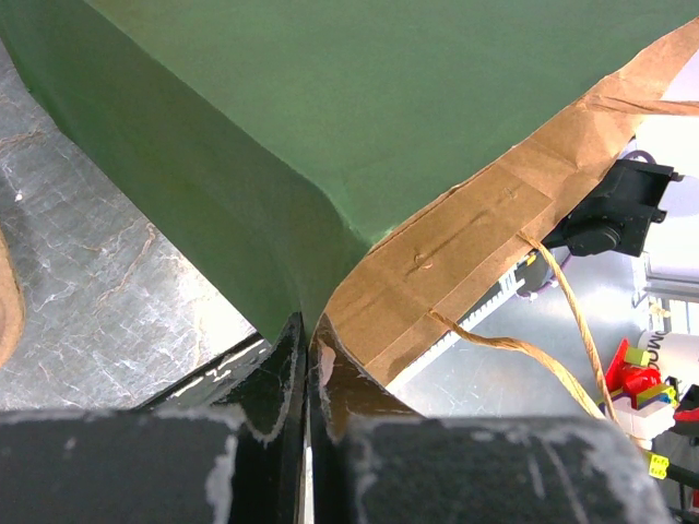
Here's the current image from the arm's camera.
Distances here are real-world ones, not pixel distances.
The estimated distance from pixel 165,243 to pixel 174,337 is 7 centimeters.
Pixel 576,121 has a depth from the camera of 25 centimeters.
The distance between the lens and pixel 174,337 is 34 centimeters.
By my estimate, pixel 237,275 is 16 centimeters from the camera.
